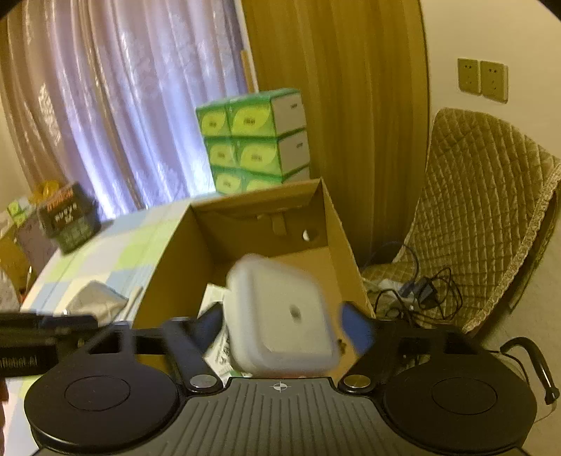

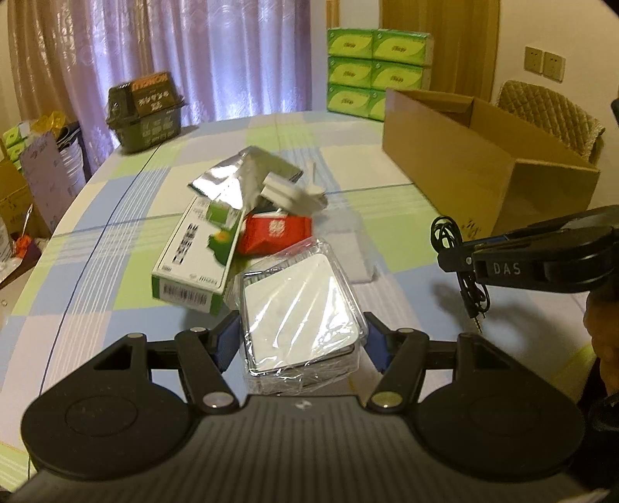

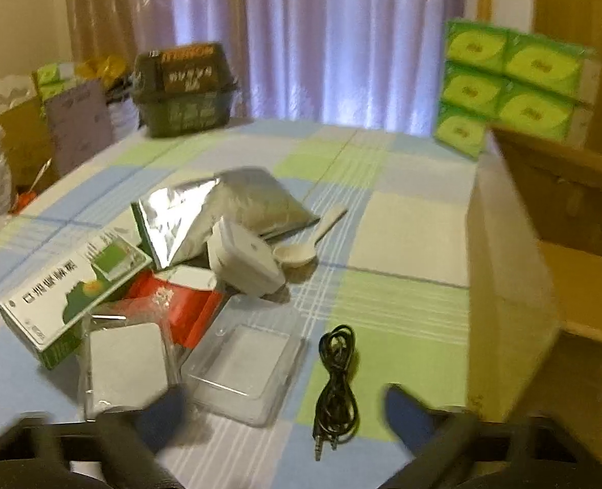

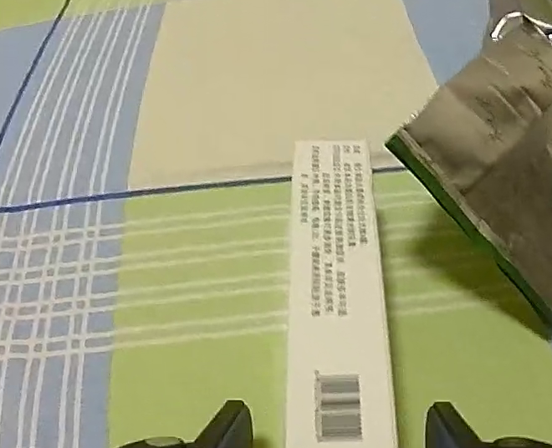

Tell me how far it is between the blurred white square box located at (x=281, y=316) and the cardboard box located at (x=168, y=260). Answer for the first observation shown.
The blurred white square box located at (x=281, y=316) and the cardboard box located at (x=168, y=260) are 242 mm apart.
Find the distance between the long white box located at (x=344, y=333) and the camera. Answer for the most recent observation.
From where the picture was taken, the long white box located at (x=344, y=333) is about 159 mm away.
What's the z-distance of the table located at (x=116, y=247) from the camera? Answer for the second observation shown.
In camera coordinates, the table located at (x=116, y=247) has a depth of 326 mm.
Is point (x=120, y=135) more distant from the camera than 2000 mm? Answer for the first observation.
No
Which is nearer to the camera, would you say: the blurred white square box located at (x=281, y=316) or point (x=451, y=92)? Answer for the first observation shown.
Looking at the blurred white square box located at (x=281, y=316) and point (x=451, y=92), the camera sits closer to the blurred white square box located at (x=281, y=316).
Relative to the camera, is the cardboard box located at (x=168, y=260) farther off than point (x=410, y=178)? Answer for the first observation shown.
No
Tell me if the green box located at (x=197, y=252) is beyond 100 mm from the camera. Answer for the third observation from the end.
Yes
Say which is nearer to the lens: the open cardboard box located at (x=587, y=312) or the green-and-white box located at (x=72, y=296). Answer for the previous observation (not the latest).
Comparing how far the open cardboard box located at (x=587, y=312) and the green-and-white box located at (x=72, y=296) are from the camera, the nearer is the green-and-white box.
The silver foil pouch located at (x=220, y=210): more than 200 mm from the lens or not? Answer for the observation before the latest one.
Yes
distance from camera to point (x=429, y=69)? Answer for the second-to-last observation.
The camera is separated from point (x=429, y=69) by 1346 mm.
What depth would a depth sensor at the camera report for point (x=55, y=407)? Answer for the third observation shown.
Seen from the camera, point (x=55, y=407) lies at a depth of 216 mm.
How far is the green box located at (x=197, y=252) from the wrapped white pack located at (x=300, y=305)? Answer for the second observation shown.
The straight-line distance between the green box located at (x=197, y=252) and the wrapped white pack located at (x=300, y=305) is 109 mm.
